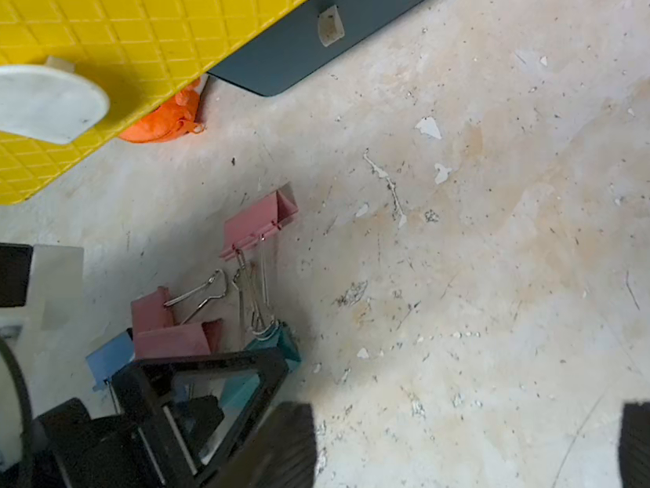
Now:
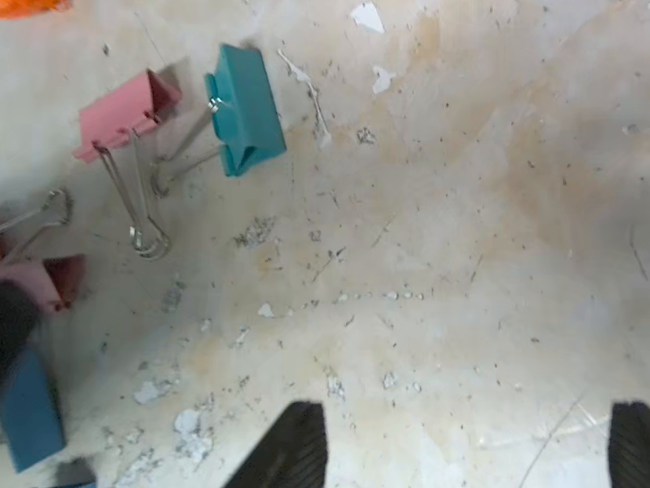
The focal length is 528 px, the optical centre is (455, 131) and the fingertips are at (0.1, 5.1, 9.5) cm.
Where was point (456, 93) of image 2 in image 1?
[496, 181]
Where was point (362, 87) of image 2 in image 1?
[427, 180]
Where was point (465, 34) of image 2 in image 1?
[500, 137]
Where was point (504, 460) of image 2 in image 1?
[545, 454]
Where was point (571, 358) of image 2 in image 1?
[589, 372]
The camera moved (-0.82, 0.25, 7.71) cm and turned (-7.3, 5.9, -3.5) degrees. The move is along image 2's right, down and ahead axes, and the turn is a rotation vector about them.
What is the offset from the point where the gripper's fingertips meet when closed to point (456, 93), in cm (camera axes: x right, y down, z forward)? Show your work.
Same point in image 1: (496, 181)
Lens distortion: small, but non-square pixels can throw off triangulation
Depth by eye ≈ 20.3 cm
Right of the camera ≈ 0.0 cm
Down from the camera ≈ -1.3 cm
From the fingertips = (right, down, depth) - fingertips = (0.0, -1.3, 20.3) - (0.1, 5.1, 9.5) = (-0.1, -6.4, 10.8) cm
Between the fingers? no
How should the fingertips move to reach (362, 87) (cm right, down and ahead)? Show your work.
Same point in image 1: (427, 180)
Lens distortion: small, but non-square pixels can throw off triangulation
Depth by eye ≈ 22.0 cm
Right of the camera = (x - centre x) · depth / focal length = (362 - 455) · 22.0 / 528 = -3.9 cm
Down from the camera = (y - centre y) · depth / focal length = (87 - 131) · 22.0 / 528 = -1.8 cm
From the fingertips = (right, down, depth) - fingertips = (-3.9, -1.8, 22.0) - (0.1, 5.1, 9.5) = (-4.0, -6.9, 12.5) cm
Between the fingers? no
